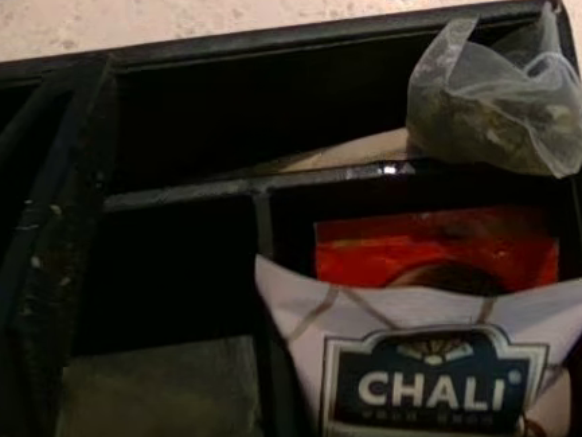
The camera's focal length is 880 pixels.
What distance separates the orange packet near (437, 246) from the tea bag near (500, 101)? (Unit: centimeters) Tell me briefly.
I get 4.2 centimetres.

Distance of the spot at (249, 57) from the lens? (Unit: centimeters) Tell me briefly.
About 22.0 centimetres.

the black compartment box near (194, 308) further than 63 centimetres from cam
no

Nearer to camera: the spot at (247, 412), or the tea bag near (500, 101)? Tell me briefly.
The tea bag near (500, 101) is nearer the lens.

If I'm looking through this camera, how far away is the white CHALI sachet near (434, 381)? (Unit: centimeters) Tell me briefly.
20.4 centimetres.

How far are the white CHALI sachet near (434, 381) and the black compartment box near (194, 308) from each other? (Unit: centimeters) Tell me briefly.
About 8.5 centimetres apart.

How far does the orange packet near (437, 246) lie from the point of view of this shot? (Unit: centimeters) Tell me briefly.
Close to 21.7 centimetres.

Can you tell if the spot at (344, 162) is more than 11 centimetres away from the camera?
yes

